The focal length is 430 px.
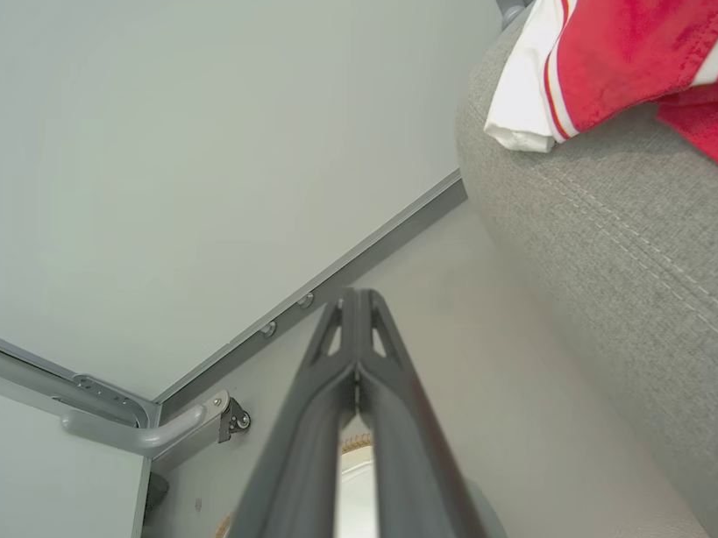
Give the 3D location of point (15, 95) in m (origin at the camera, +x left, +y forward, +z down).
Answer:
(0.427, 0.501, -0.216)

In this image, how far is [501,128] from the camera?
0.262m

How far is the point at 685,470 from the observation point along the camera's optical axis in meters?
0.201

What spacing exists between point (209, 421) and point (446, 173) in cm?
59.5

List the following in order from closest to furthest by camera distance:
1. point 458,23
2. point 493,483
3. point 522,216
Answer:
point 522,216, point 493,483, point 458,23

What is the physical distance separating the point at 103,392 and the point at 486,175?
0.847 m

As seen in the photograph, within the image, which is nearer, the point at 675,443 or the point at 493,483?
the point at 675,443

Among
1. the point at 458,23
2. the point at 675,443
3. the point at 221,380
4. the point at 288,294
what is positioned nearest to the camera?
the point at 675,443

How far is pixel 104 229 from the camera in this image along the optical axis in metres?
0.636

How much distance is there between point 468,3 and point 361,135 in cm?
21.9

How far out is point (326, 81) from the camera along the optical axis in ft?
1.901

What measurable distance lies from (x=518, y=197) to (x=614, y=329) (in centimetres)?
10.5

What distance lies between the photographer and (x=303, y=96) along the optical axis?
1.922ft

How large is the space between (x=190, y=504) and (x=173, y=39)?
75.9cm

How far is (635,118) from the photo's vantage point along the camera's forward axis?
0.209 metres

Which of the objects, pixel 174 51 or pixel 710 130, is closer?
pixel 710 130

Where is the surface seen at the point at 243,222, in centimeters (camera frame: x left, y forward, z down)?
(18.6, 68.2, -7.5)

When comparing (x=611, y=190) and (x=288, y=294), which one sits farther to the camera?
(x=288, y=294)

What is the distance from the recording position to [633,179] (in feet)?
0.670

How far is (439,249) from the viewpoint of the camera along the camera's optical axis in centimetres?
73.9

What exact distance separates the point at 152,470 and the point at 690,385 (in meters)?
0.938

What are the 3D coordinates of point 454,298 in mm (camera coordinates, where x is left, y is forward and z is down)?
(-146, 661, 45)

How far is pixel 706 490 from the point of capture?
19.0 cm
